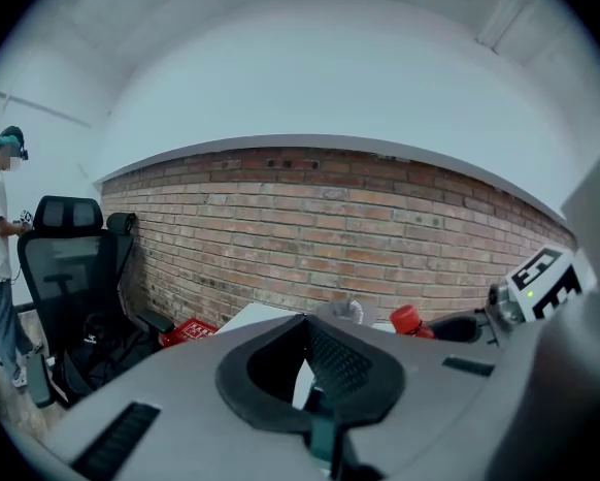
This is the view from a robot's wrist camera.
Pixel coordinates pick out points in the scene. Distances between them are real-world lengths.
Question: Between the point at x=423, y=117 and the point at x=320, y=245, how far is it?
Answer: 63.7 centimetres

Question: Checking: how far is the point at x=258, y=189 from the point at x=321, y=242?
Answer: 35.6 centimetres

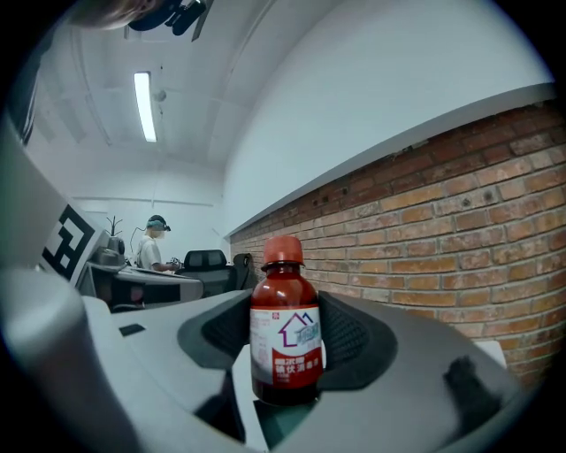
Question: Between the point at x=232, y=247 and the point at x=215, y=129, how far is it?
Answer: 223.0 centimetres

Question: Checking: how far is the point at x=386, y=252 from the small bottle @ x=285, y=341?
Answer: 52.7 centimetres

